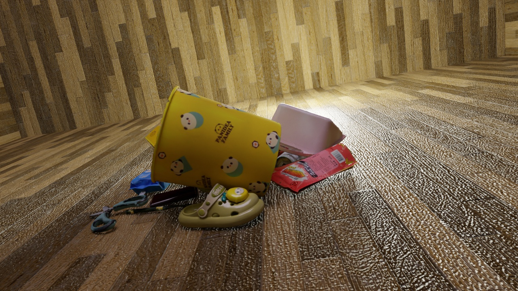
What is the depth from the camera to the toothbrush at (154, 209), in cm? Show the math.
Opposite edges: (125, 212), (190, 205)
Actual size across the view ≈ 15.9 cm
Size in pixels = √((190 - 125)² + (212 - 205)²) = 65 px
Focal length ≈ 370 px
Distance from the camera = focal length × actual size / size in pixels = 370 × 15.9 / 65 = 90.5 cm
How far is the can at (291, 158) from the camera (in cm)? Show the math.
Opposite edges: (279, 151), (306, 157)
Actual size across the view ≈ 7.8 cm
Size in pixels = √((306 - 279)² + (157 - 151)²) = 28 px
Distance from the camera = focal length × actual size / size in pixels = 370 × 7.8 / 28 = 103.1 cm
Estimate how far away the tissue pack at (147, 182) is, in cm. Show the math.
Opposite edges: (130, 183), (170, 183)
Actual size across the view ≈ 11.6 cm
Size in pixels = 170 - 130 = 40 px
Distance from the camera = focal length × actual size / size in pixels = 370 × 11.6 / 40 = 107.3 cm
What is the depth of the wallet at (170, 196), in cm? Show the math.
Opposite edges: (150, 202), (198, 190)
Actual size across the view ≈ 12.9 cm
Size in pixels = √((198 - 150)² + (202 - 190)²) = 49 px
Distance from the camera = focal length × actual size / size in pixels = 370 × 12.9 / 49 = 97.4 cm
